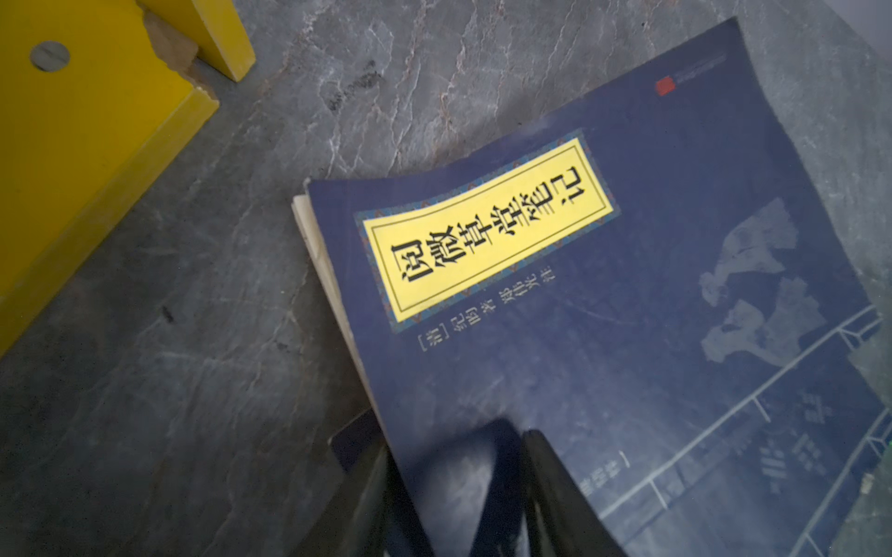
Give your best guess for how wide the yellow label at (441,246) is. (Unit: inches)

1 inch

how far is the navy book at (602,285) from the yellow label at (441,246) in real life
(Unit: inches)

2 inches

